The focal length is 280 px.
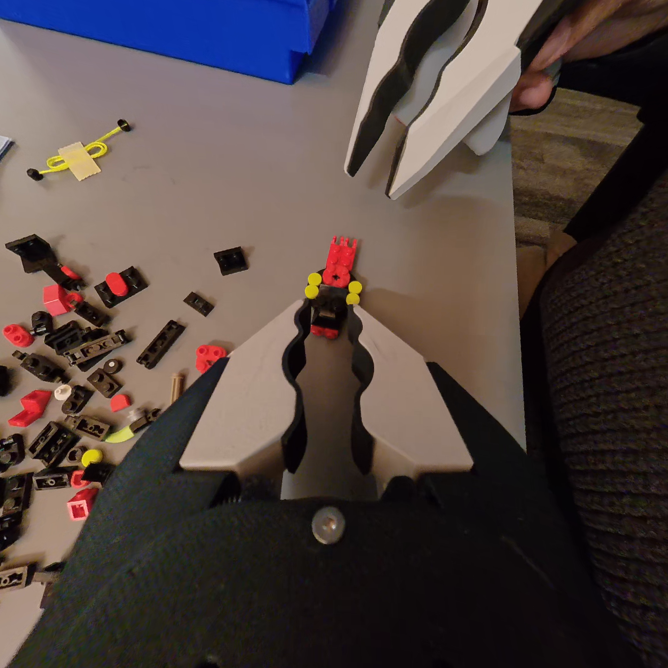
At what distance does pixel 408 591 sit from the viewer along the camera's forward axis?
0.043 meters

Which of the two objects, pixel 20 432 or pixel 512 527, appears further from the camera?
pixel 20 432

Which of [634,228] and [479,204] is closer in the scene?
[634,228]

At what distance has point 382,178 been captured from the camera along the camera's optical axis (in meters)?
0.207

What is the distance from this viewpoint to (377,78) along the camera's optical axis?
13.5 centimetres

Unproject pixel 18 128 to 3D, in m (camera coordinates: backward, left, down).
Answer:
(-0.202, 0.228, -0.148)

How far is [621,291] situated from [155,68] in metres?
0.352

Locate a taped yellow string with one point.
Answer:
(77, 162)

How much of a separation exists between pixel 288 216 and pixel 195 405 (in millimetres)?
152

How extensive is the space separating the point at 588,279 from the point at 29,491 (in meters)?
0.283

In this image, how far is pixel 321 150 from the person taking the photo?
0.212m

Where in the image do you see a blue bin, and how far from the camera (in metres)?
(181, 32), 0.214 metres

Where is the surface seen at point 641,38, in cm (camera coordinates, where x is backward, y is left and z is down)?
(-17.3, -19.0, -18.3)

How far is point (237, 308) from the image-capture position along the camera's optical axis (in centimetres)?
16.9

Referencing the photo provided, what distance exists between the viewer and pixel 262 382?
86 mm

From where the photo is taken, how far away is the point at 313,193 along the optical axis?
0.653ft

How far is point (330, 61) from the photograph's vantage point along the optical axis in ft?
0.804

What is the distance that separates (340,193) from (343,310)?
0.314ft

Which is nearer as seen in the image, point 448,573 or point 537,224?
point 448,573
